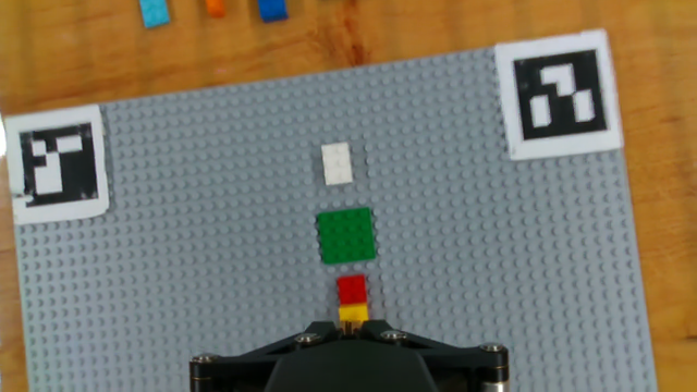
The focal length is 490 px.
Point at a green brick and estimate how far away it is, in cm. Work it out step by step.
Location: (346, 241)
Edges: (343, 210), (349, 262)
Size in pixels = √((349 - 343)² + (262 - 210)²) = 52 px
True size ≈ 3.1 cm
Depth = focal length · true size / size in pixels = 490 · 3.1 / 52 = 29.2 cm
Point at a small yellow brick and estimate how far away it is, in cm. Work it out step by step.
Location: (352, 311)
Edges: (339, 312), (367, 312)
Size in pixels = 367 - 339 = 28 px
True size ≈ 1.6 cm
Depth = focal length · true size / size in pixels = 490 · 1.6 / 28 = 28.0 cm
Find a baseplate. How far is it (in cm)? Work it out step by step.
Location: (175, 278)
Edges: (76, 221), (632, 219)
Size in pixels = √((632 - 76)² + (221 - 219)²) = 556 px
True size ≈ 33.8 cm
Depth = focal length · true size / size in pixels = 490 · 33.8 / 556 = 29.8 cm
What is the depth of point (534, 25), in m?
0.298
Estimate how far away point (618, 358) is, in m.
0.283
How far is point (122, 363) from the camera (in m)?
0.308
